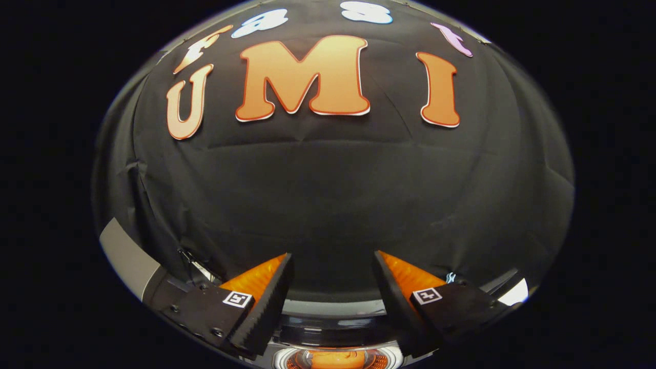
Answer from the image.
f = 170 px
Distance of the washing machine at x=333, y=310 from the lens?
50.4 cm
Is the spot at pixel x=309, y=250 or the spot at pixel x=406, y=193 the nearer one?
the spot at pixel x=406, y=193
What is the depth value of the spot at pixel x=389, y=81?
34.8 cm
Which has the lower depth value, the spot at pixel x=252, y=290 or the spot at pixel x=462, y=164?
the spot at pixel x=252, y=290
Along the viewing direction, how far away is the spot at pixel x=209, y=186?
48.3 cm
